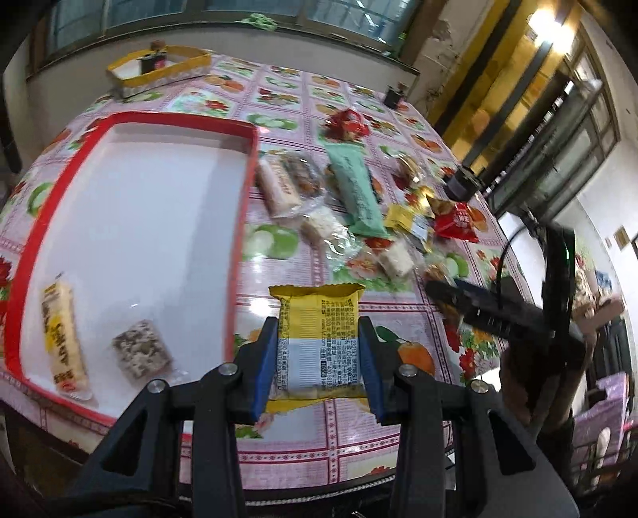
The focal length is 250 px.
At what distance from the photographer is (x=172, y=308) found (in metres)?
0.150

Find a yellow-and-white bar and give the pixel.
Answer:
(64, 335)

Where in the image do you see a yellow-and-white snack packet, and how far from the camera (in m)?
[317,319], 0.114 m

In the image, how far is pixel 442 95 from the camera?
1159 mm

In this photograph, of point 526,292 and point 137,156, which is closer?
point 137,156

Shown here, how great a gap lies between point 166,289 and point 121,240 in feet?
0.203

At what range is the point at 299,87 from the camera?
0.487 meters

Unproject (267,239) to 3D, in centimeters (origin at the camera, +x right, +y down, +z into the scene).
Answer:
(-4.6, -2.2, 22.7)

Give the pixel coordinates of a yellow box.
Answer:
[160, 72]

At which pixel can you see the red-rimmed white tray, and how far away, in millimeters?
(239,223), 189 millimeters

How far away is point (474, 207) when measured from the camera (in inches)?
15.76

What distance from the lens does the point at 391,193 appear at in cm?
33.1

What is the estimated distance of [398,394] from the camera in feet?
0.227

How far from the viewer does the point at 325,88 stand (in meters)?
0.534

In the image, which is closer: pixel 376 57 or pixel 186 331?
pixel 186 331

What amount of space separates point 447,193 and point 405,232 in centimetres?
19.6

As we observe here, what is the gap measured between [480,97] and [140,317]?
1636 millimetres

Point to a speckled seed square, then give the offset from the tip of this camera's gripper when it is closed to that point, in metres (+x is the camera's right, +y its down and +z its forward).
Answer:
(140, 355), offset (-0.107, 0.021, -0.018)

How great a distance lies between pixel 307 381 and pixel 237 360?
35 millimetres

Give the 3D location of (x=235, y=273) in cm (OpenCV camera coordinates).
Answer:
(-5.6, 0.7, 16.3)

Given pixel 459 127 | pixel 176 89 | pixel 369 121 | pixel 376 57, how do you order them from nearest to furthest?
pixel 176 89, pixel 369 121, pixel 376 57, pixel 459 127

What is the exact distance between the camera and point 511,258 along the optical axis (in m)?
0.350
